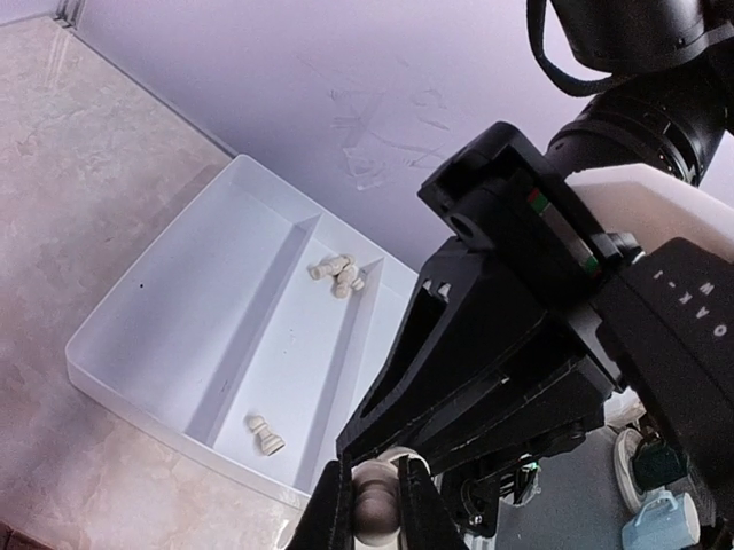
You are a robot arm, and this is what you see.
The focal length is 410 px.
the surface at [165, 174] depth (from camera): 35cm
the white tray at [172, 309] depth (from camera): 27cm
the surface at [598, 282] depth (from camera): 9cm
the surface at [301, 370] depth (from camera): 32cm
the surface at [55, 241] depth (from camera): 24cm
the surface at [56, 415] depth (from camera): 18cm
